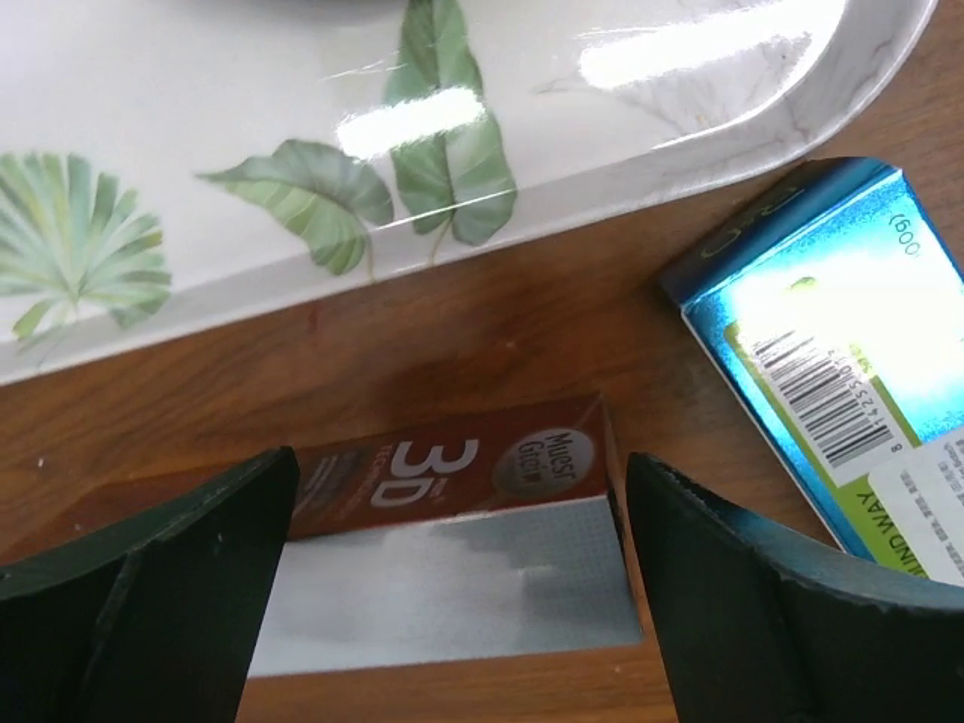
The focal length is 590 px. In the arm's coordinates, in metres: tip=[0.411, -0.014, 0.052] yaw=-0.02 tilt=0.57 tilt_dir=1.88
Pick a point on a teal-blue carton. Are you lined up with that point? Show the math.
Teal-blue carton: pixel (821, 297)
Spot straight below the gripper: (459, 463)
Gap right in the picture ≈ 0.075 m
Gap up in the picture ≈ 0.047 m
Picture right, in the arm's axes = (cos(yaw), sin(yaw)) = (cos(-0.02), sin(-0.02)) = (1.000, -0.020)
Picture up, in the arm's axes = (-sin(yaw), cos(yaw)) = (0.020, 1.000)
Move = gap right · picture right + gap up · picture up = 0.075 · (1.000, -0.020) + 0.047 · (0.020, 1.000) = (0.076, 0.045) m
New position = tip + move = (0.411, -0.014) + (0.076, 0.045) = (0.487, 0.031) m
Distance to move = √(0.076² + 0.045²) = 0.088 m
Lined up (within 0.02 m)? 0.088 ≥ 0.02, so no
